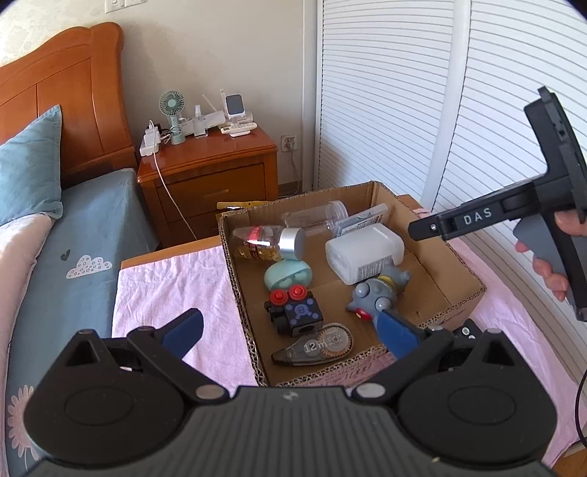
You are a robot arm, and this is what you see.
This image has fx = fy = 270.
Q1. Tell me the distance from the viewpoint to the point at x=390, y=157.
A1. 84.8 cm.

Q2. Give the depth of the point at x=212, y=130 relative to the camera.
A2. 100.4 cm.

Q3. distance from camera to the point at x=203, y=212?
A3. 93.3 cm.

